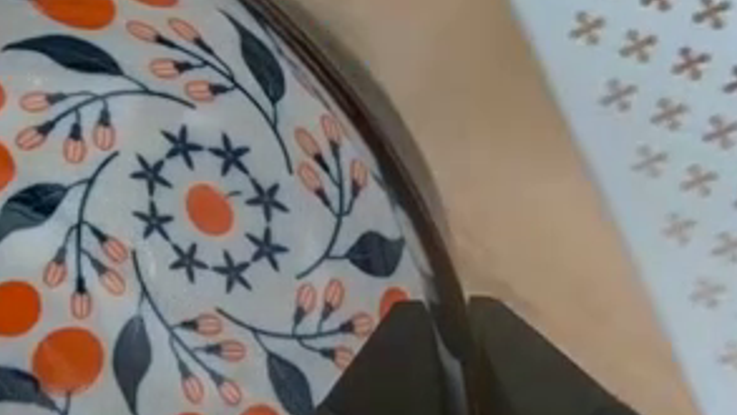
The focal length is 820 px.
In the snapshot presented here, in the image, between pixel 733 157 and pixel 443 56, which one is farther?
pixel 443 56

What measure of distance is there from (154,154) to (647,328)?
0.784 feet

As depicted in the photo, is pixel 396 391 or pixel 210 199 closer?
pixel 396 391

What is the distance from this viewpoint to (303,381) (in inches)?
5.64

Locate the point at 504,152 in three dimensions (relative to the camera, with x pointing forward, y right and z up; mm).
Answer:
(323, 54, 22)

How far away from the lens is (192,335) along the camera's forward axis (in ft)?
0.50

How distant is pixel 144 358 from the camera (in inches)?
6.08

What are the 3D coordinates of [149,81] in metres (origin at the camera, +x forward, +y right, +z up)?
(0.139, -0.038, 0.022)

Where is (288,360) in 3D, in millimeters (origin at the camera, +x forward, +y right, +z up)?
(145, -14, -27)

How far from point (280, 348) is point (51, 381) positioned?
0.156 ft

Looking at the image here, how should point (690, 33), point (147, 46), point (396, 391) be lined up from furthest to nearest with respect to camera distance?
point (690, 33) > point (147, 46) > point (396, 391)

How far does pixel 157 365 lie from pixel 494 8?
21.0cm

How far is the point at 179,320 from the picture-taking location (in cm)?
15.3

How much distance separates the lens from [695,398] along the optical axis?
0.19 metres

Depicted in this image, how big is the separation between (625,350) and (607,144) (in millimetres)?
172

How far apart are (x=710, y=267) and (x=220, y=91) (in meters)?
0.11

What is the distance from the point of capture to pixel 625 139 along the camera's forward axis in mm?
178

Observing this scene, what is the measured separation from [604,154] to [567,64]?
0.071 ft

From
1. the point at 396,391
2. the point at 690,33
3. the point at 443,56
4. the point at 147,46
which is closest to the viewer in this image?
the point at 396,391

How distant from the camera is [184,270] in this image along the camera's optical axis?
15.1cm

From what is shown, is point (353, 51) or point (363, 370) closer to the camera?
point (363, 370)

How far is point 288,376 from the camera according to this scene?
0.14 m

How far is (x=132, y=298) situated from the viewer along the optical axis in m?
0.15
